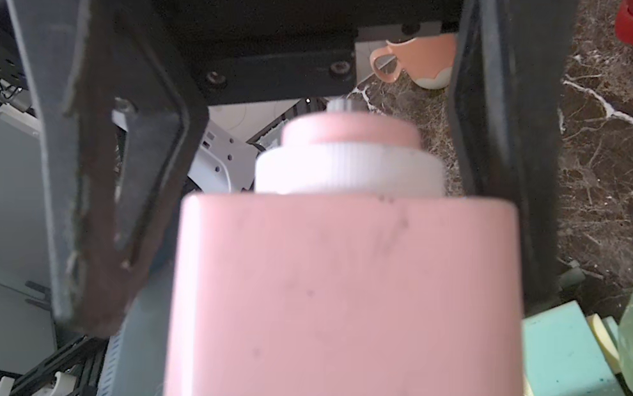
Input: Which lies at the greater depth: the point at (200, 123) or the point at (59, 297)?
Output: The point at (200, 123) is more distant.
Input: In this image, which is closer: the point at (286, 79) or the point at (85, 196)?
Output: The point at (85, 196) is closer to the camera.
Input: need distance the point at (85, 196) to the point at (200, 123)
(Unit: meters)
Output: ~0.058 m
Input: What distance separates the point at (57, 276) from the camera in meters?
Output: It's roughly 0.078 m from the lens.
Input: What's the depth to the point at (576, 295) in meters?
Output: About 0.357 m from the camera.
Input: What's the distance to the point at (539, 10) from the camera position in meters?
Output: Looks like 0.073 m.
Input: I want to know how far the point at (59, 297) is from the point at (539, 10). (Unit: meters)
Output: approx 0.096 m
Input: Can you measure the point at (286, 79) to the point at (576, 295) in meters?
Output: Roughly 0.342 m in a straight line.
